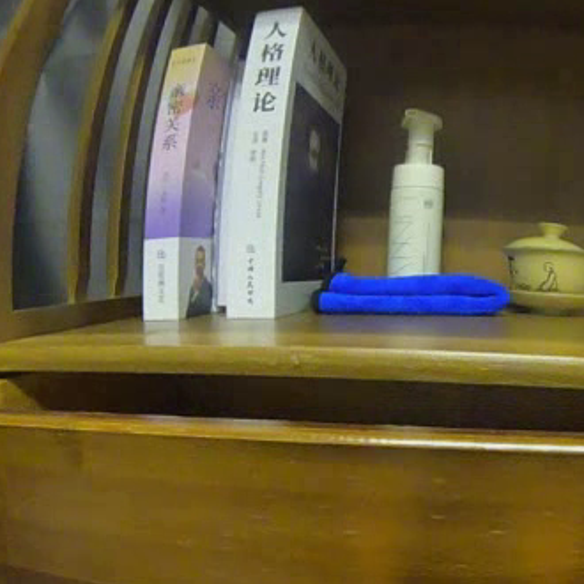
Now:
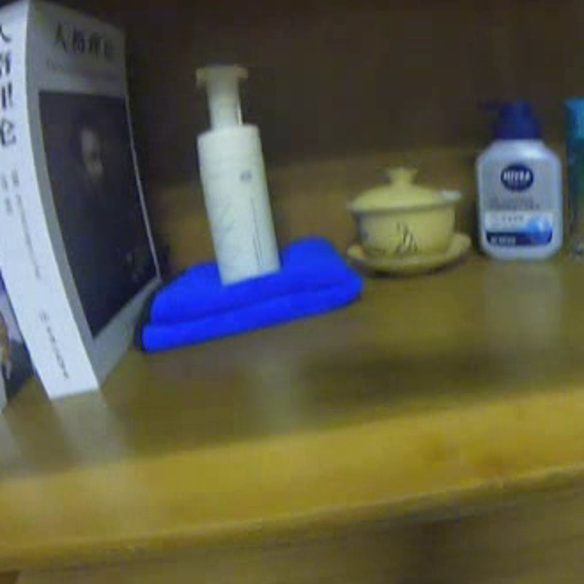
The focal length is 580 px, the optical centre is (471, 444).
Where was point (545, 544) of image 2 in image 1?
out of view
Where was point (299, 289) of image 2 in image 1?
[457, 293]
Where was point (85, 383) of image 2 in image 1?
[264, 312]
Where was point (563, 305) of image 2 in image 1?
out of view
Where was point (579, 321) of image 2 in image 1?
out of view
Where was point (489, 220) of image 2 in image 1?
out of view
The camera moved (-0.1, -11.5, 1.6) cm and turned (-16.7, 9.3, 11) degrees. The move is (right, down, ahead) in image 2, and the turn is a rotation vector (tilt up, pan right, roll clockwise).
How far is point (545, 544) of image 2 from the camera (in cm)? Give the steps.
In image 1: out of view, so can't triangulate
Depth by eye ≈ 30.9 cm
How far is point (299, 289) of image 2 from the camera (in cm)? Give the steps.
In image 1: (457, 293)
Lens distortion: too large to triangulate
Depth by eye ≈ 32.1 cm
